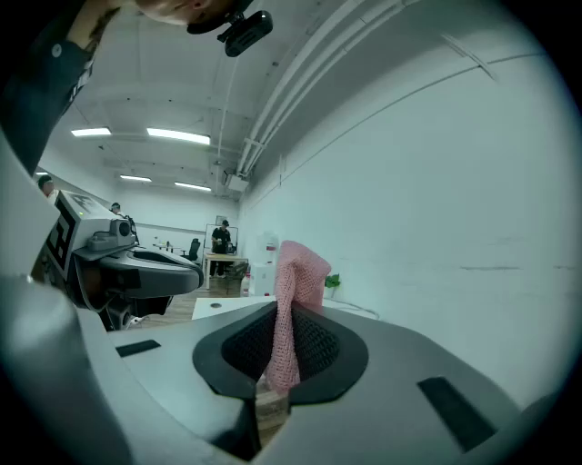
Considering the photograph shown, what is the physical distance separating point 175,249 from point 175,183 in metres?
2.334

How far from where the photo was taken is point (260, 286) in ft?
5.824

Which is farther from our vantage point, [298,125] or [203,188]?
[203,188]

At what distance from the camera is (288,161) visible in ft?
6.119

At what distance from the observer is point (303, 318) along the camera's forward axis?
92 millimetres

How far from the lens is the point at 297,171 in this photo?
163.2 cm

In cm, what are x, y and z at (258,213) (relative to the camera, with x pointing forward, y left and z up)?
(283.8, 67.1, 41.7)

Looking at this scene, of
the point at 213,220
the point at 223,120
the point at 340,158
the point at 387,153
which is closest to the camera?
the point at 387,153

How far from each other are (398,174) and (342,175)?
1.498ft

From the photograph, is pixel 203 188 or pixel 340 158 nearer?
pixel 340 158

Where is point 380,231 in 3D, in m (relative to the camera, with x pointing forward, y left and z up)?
(0.729, -0.530, 0.015)

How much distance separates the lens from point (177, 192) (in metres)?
4.294

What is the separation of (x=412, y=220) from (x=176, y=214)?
6.119 metres

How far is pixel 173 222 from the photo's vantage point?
416.4 centimetres

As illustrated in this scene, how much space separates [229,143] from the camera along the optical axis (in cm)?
269.0

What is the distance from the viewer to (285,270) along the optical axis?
0.103 m

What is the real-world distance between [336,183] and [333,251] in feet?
1.830
